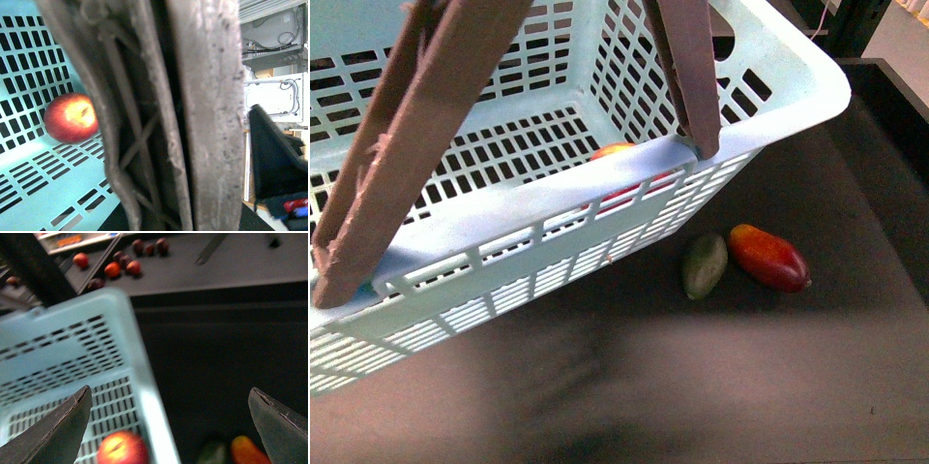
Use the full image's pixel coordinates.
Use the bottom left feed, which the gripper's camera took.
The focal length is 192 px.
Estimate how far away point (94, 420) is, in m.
0.360
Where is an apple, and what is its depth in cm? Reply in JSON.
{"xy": [122, 449], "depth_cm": 26.4}
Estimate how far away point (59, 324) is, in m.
0.275
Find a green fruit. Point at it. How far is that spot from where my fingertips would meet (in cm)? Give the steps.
Where the fingertips would meet: at (169, 393), depth ≈ 10.0 cm
Green fruit: at (211, 454), depth ≈ 41.2 cm
Forward = object depth − fingertip depth = 41.2 − 10.0 = 31.2 cm
Right of the fingertips ≈ 11.6 cm
Down from the fingertips ≈ 20.2 cm
Straight-line distance = √(forward² + right² + down²) = √(31.2² + 11.6² + 20.2²) = 38.9 cm
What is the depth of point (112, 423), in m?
0.350
